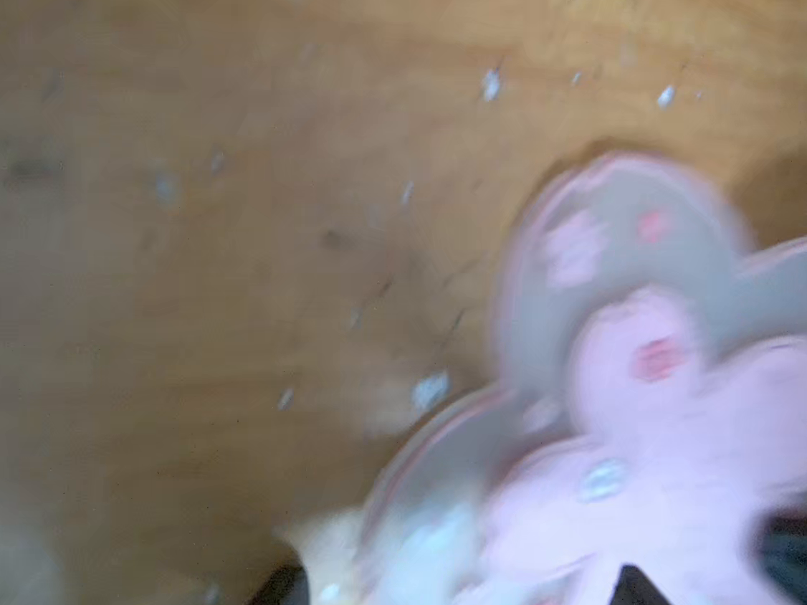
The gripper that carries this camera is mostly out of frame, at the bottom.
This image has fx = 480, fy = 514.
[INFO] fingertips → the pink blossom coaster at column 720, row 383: 0.091 m
